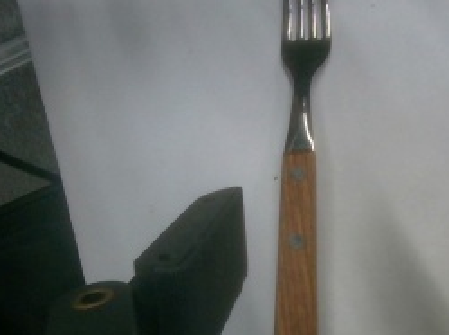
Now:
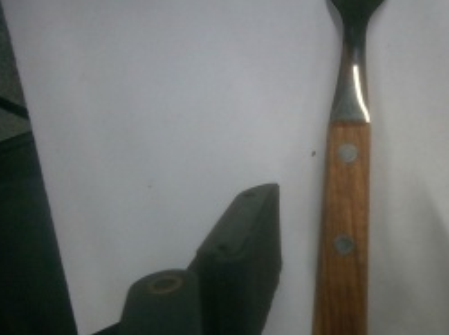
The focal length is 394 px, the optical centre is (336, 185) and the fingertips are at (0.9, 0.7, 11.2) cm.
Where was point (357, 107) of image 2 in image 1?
[305, 139]
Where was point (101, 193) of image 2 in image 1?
[113, 218]
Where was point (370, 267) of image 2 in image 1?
[319, 258]
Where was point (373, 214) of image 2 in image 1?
[321, 220]
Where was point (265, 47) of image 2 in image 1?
[236, 101]
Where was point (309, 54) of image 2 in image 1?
[269, 104]
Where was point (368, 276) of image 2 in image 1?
[318, 265]
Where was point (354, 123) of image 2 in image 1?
[301, 151]
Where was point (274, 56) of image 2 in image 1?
[243, 107]
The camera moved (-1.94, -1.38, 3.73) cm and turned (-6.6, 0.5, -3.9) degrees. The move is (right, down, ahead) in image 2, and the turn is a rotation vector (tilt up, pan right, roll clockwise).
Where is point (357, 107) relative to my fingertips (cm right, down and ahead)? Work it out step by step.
In image 1: (305, 139)
Lens distortion: small
Corrected for the turn = (305, 139) rotated by (6.6, -0.5, 3.9) degrees = (306, 90)
Disparity in x = 306 − 357 = -51 px
Pixels from centre = 306 − 336 = -30 px
Depth = (focal length × move right − pixels from centre × move ahead) / disparity = (394 × (-1.94) − (-30) × 3.73) / (-51) = (-764.36 − (-111.9)) / (-51) = -652.46 / (-51) = 12.8 cm
Right of the camera = (x − centre x) × depth / focal length = (357 − 336) × 12.8 / 394 = 0.7 cm
Down from the camera = (y − centre y) × depth / focal length = (107 − 185) × 12.8 / 394 = -2.5 cm
From the fingertips = (right, down, depth) − fingertips = (0.7, -2.5, 12.8) − (0.9, 0.7, 11.2) = (-0.2, -3.2, 1.6) cm
Is that point where the fingertips would close? no
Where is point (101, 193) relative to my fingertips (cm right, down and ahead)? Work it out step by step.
In image 1: (113, 218)
Lens distortion: small
Corrected for the turn = (113, 218) rotated by (6.6, -0.5, 3.9) degrees = (108, 157)
Disparity in y = 157 − 193 = -36 px
Pixels from centre = 157 − 185 = -28 px
Depth = (focal length × move down − pixels from centre × move ahead) / disparity = (394 × (-1.38) − (-28) × 3.73) / (-36) = (-543.72 − (-104.44)) / (-36) = -439.28 / (-36) = 12.2 cm
Right of the camera = (x − centre x) × depth / focal length = (101 − 336) × 12.2 / 394 = -7.3 cm
Down from the camera = (y − centre y) × depth / focal length = (193 − 185) × 12.2 / 394 = 0.2 cm
From the fingertips = (right, down, depth) − fingertips = (-7.3, 0.2, 12.2) − (0.9, 0.7, 11.2) = (-8.2, -0.5, 1.0) cm
Is that point where the fingertips would close? no
